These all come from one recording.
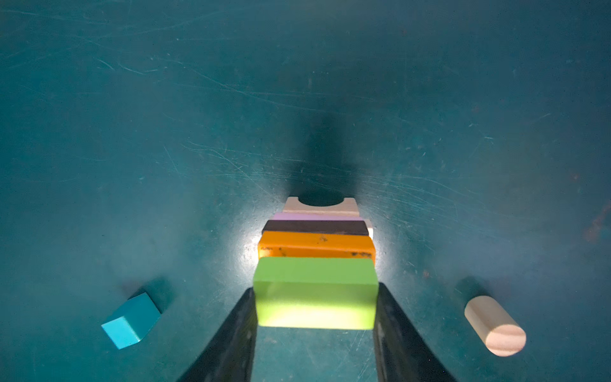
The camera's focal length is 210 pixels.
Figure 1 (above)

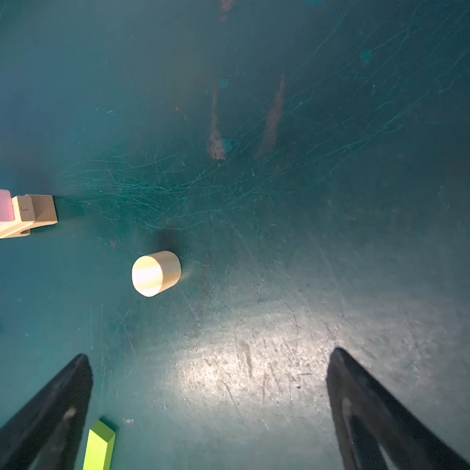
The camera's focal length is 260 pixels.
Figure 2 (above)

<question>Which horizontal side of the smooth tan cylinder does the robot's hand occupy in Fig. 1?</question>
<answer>left</answer>
